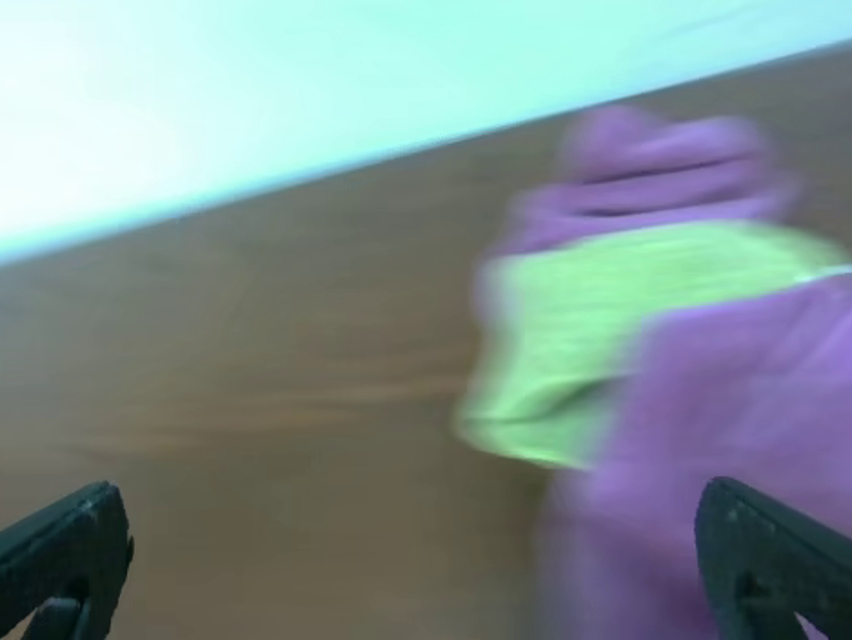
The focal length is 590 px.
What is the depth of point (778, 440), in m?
0.18
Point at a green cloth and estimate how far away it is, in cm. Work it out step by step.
Pixel: (584, 291)
Opposite edges: (460, 421), (730, 220)
Span in the image = sqrt((730 - 460)^2 + (421 - 220)^2) = 337 px
True span ≈ 16.8 cm
Depth = focal length * true span / span in the image = 590 * 16.8 / 337 = 29.4 cm
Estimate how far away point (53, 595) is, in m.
0.08
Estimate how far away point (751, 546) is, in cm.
8.1
